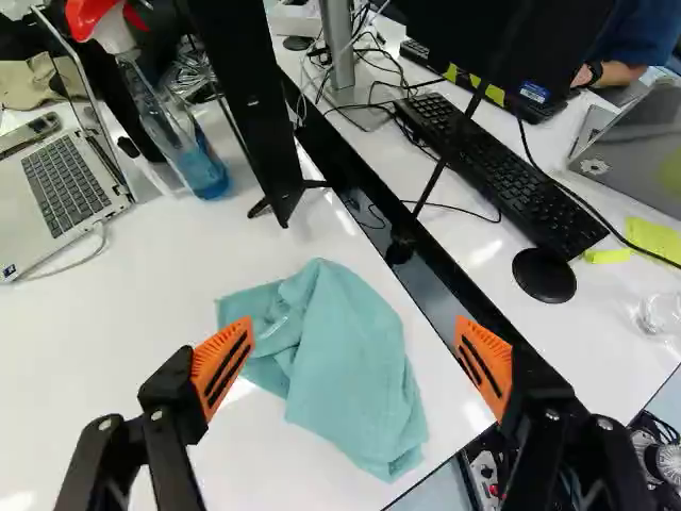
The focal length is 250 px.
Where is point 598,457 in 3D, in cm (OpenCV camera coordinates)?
(9.1, 7.0, 8.9)

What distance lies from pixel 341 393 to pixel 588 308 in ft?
1.188

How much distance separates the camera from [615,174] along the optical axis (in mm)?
415

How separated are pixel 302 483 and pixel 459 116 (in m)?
0.655

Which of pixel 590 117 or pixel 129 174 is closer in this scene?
pixel 129 174

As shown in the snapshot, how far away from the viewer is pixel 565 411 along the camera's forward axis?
3.99 inches

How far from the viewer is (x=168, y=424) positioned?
9.9cm

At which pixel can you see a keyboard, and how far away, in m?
[500, 176], 0.431 m

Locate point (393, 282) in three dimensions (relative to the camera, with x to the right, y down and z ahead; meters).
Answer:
(0.065, 0.026, 0.382)

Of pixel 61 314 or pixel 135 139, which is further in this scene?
pixel 135 139

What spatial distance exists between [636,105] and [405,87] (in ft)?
1.322

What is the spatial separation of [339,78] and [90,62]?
0.430m

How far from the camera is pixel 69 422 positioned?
293mm

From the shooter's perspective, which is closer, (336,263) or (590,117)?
(336,263)

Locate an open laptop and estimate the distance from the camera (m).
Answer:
(67, 186), 0.450 m

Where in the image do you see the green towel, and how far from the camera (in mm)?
(346,367), 307 mm

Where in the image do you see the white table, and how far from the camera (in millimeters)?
(129, 352), 333 millimeters

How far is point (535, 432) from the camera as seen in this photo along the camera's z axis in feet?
0.313

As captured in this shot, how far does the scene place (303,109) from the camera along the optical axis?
589mm

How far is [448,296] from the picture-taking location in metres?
0.398

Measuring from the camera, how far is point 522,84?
33.6 cm

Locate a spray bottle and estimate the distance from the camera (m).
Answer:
(197,154), 0.383 m
